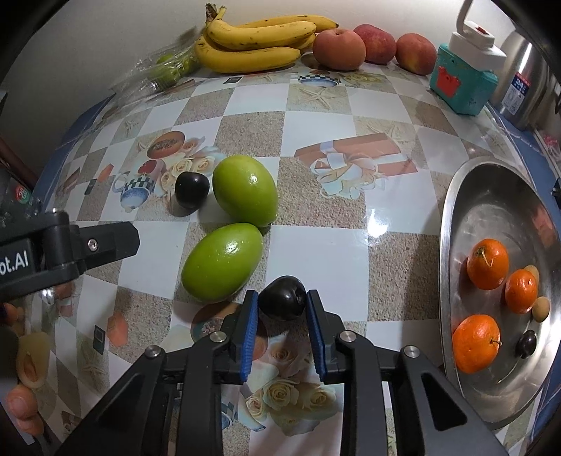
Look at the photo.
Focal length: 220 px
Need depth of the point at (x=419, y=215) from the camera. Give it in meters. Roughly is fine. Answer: 0.14m.
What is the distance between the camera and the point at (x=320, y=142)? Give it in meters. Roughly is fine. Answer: Roughly 0.17m from the viewpoint.
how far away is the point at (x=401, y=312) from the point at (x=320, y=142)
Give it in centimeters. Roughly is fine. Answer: Approximately 15cm.
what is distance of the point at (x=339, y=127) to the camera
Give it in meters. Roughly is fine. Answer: Looks like 0.18m.
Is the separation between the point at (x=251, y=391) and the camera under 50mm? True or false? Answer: false
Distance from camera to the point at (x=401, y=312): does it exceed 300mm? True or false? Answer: false
